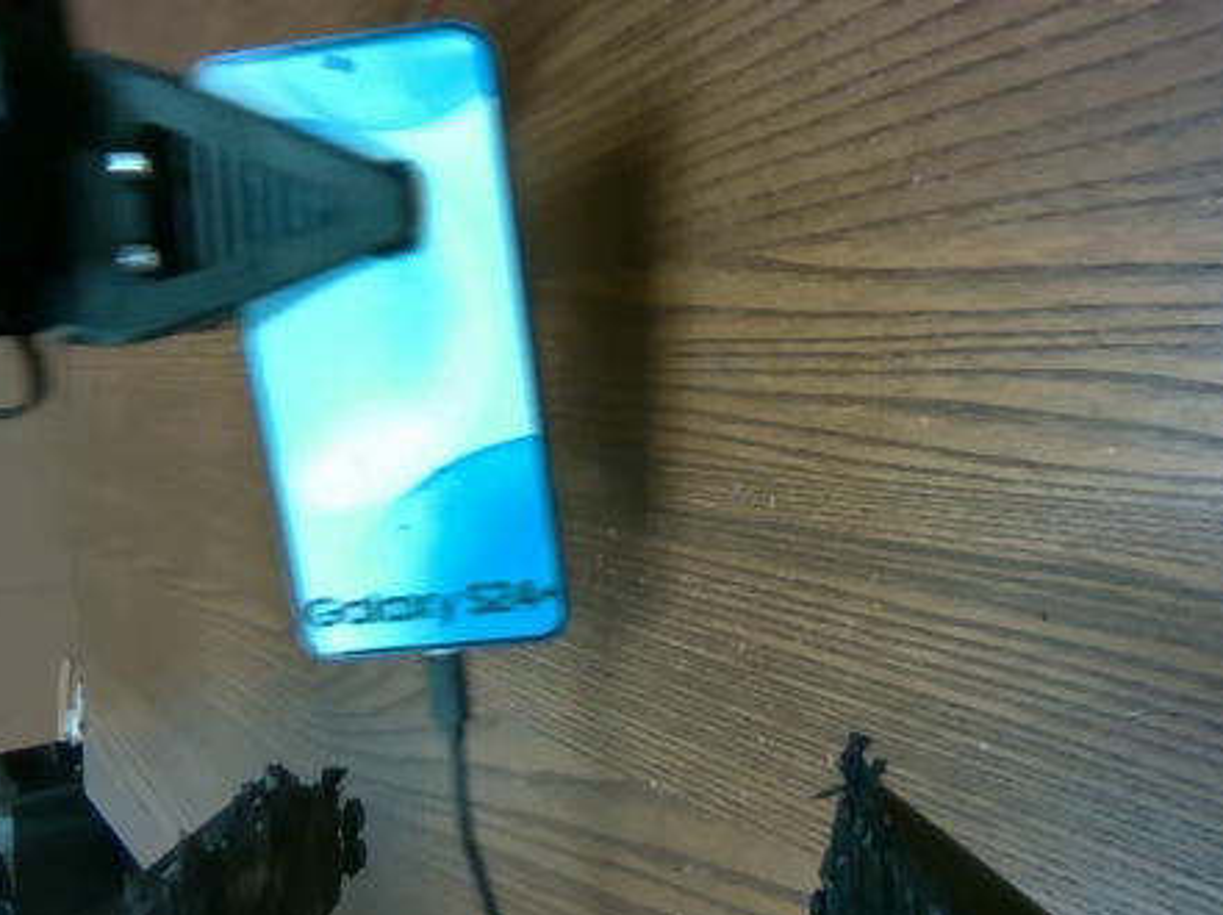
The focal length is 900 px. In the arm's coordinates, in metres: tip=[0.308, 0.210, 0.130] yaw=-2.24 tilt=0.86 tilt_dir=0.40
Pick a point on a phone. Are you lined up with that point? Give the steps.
Phone: pixel (392, 364)
Where the gripper would land if lowered vertically: (1064, 633)
Error right in the image ≈ -0.137 m
Error up in the image ≈ 0.062 m
Image right, in the arm's axes = (cos(yaw), sin(yaw)) = (cos(-2.24), sin(-2.24)) = (-0.620, -0.784)
Image up, in the arm's axes = (-sin(yaw), cos(yaw)) = (0.784, -0.620)
Move = error right · image right + error up · image up = -0.137 · (-0.620, -0.784) + 0.062 · (0.784, -0.620) = (0.134, 0.069) m
New position = tip + move = (0.308, 0.210) + (0.134, 0.069) = (0.442, 0.279) m
Distance to move = √(0.134² + 0.069²) = 0.151 m
Lined up (within 0.02 m)? 0.151 ≥ 0.02, so no
